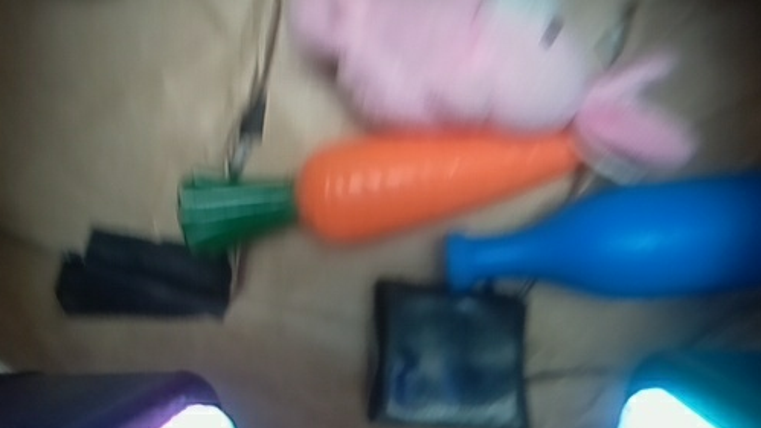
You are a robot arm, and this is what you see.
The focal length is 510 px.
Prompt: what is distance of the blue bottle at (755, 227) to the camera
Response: 12.8 centimeters

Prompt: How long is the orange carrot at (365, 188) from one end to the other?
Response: 7.8 centimeters

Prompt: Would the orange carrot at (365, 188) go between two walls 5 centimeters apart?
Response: yes

